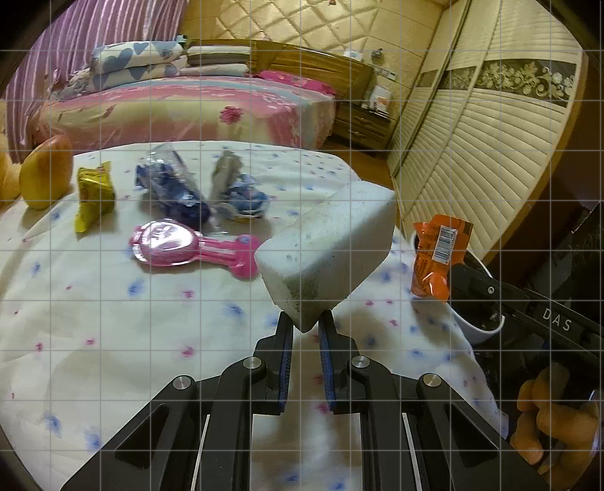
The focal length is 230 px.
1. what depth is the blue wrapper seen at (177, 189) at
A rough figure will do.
It's roughly 7 inches from the lens.
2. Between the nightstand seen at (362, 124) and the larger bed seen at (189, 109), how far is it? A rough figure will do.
Straight line: 72 inches.
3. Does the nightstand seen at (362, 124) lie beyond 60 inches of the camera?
yep
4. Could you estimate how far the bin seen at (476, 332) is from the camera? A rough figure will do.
The depth is 10 inches.
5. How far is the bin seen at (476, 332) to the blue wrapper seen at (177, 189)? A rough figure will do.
Best guess: 15 inches.
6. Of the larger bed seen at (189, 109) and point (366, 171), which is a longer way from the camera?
Point (366, 171) is deeper.
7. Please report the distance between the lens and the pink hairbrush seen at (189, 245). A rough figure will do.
Roughly 7 inches.
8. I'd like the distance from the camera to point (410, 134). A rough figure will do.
Estimated at 62 inches.
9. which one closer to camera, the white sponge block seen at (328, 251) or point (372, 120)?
That's the white sponge block seen at (328, 251).
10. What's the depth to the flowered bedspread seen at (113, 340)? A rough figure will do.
Roughly 4 inches from the viewpoint.
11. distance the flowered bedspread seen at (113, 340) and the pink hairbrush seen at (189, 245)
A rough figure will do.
That's roughly 4 inches.
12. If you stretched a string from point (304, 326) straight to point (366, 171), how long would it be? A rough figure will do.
Straight line: 70 inches.
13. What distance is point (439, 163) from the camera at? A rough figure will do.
Close to 42 inches.
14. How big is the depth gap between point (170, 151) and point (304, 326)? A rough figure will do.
That's about 4 inches.
